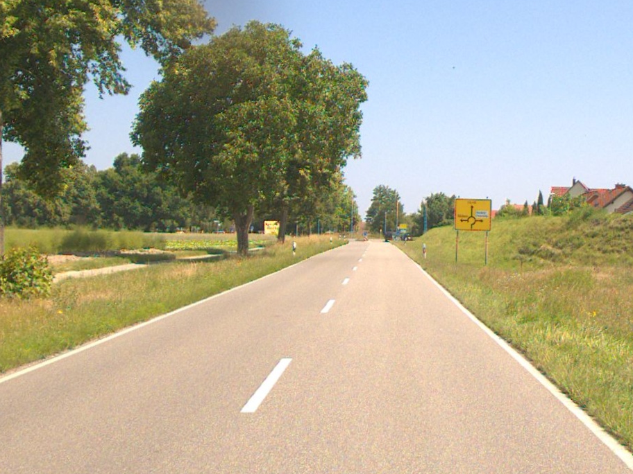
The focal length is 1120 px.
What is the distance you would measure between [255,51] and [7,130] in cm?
3357

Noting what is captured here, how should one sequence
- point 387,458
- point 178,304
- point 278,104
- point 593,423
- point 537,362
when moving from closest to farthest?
point 387,458 < point 593,423 < point 537,362 < point 178,304 < point 278,104

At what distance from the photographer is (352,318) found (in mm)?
19663

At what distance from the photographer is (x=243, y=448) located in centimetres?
792

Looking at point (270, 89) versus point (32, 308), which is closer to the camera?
point (32, 308)

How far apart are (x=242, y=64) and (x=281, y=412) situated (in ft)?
156

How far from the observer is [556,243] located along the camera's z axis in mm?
56316

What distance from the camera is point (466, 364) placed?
13.1 metres

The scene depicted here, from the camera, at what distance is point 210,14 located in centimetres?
2284

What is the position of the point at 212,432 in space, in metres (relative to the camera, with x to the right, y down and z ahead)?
(-0.77, 1.39, 8.47)

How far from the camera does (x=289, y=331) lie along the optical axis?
17142 mm

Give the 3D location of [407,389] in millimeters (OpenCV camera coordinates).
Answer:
(889, 1431, 10973)

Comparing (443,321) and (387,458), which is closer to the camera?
(387,458)

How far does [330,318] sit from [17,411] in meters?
10.1

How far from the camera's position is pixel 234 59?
55553mm

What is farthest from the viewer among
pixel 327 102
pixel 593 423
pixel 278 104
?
pixel 327 102

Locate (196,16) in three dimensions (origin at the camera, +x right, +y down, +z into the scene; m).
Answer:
(-2.39, -4.18, 22.61)

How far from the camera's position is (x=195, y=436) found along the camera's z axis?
842cm

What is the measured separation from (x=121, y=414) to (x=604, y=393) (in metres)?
4.21

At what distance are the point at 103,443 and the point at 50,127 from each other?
1639cm

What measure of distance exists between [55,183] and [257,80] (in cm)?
3194

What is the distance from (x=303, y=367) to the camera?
1257 cm

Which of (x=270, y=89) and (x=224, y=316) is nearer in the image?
(x=224, y=316)
